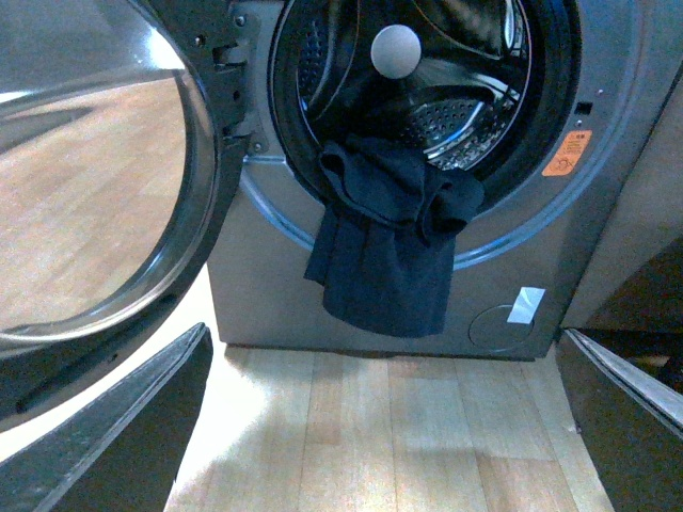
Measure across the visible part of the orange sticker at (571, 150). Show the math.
Real span ≈ 6.3 cm
Edge pixels: (555, 175), (584, 131)
Span in pixels = sqrt((584 - 555)^2 + (175 - 131)^2) = 53 px
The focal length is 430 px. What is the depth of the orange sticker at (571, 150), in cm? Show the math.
Depth = focal length * real span / span in pixels = 430 * 6.3 / 53 = 51.1 cm
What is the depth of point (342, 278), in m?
0.59
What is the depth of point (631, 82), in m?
0.48
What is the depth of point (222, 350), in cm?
78.8
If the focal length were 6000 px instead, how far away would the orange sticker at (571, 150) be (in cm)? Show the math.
Depth = focal length * real span / span in pixels = 6000 * 6.3 / 53 = 713.2 cm
